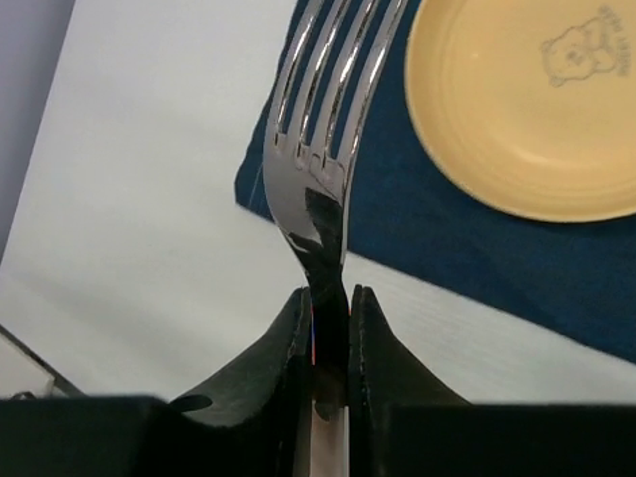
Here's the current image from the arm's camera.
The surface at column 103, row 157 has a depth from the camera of 526 mm.
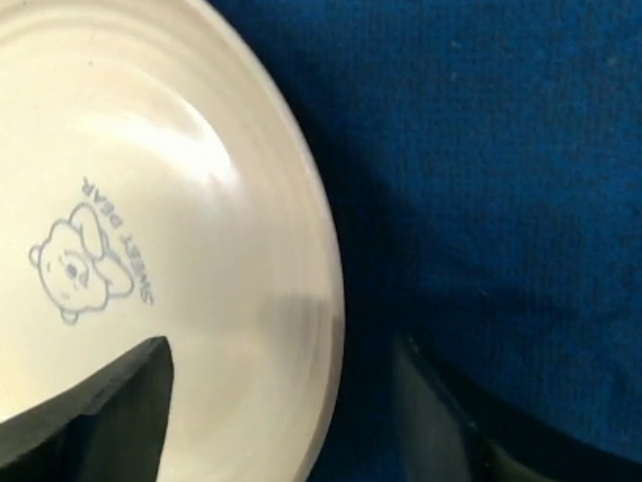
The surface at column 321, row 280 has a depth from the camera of 167 mm.
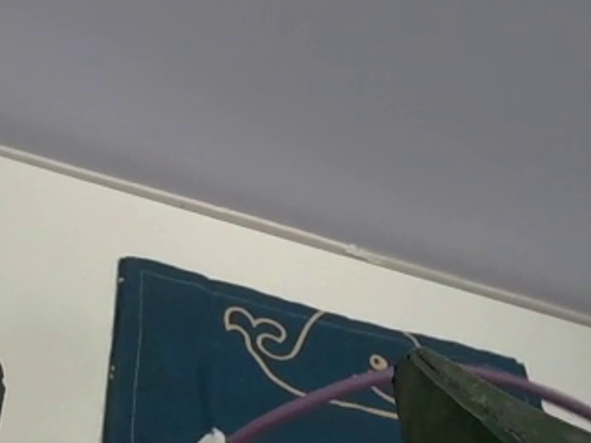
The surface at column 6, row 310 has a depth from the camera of 555 mm.
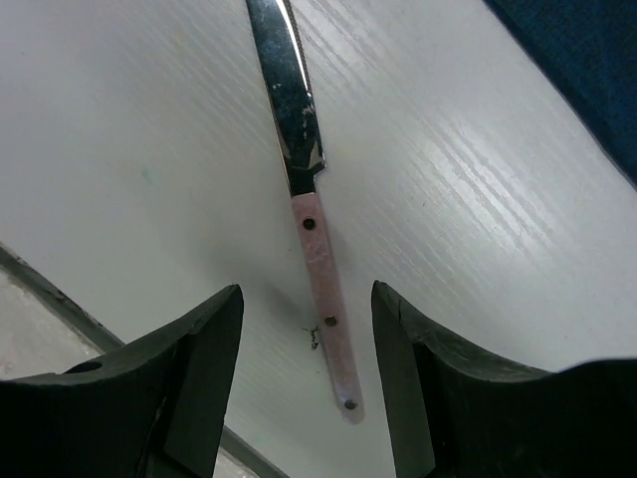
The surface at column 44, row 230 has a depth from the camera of 177 mm.
